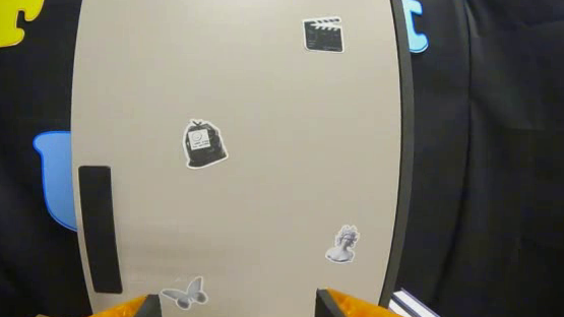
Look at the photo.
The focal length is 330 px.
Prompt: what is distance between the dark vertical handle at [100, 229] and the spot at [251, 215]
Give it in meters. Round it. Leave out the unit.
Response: 0.15

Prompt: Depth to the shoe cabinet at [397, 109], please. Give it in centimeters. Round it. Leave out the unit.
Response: 36

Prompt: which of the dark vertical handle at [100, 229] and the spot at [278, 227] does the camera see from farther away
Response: spot at [278, 227]

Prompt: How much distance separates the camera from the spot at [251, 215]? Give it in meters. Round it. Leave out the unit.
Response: 0.32

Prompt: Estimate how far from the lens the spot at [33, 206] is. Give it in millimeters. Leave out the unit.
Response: 707

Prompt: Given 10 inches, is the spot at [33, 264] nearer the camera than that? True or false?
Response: False

